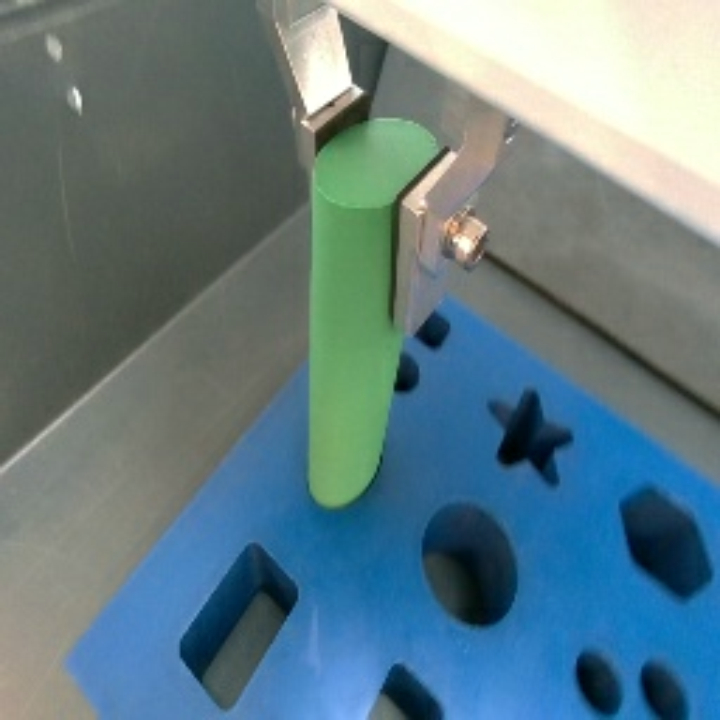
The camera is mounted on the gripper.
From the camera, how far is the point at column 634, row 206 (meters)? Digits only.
0.324
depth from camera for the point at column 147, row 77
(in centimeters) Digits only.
26.3
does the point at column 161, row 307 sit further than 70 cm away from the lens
No.
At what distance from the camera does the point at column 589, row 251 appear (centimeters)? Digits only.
33.9
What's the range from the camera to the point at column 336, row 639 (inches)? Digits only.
7.0
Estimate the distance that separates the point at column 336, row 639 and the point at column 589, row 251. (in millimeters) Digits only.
291
